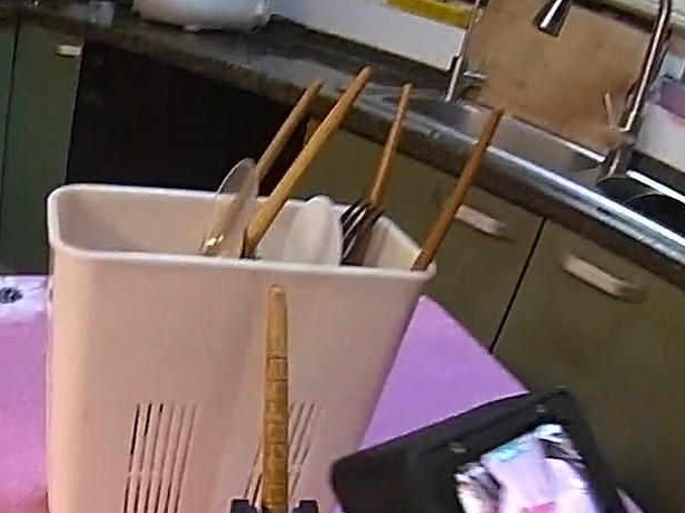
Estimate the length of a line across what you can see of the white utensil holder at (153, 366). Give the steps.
True size ~ 13.4 cm
Opposite edges: (47, 372), (388, 372)
Apparent size = 388 - 47 = 341 px
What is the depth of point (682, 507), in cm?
80.9
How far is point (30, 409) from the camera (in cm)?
37.8
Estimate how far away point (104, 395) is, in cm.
24.5
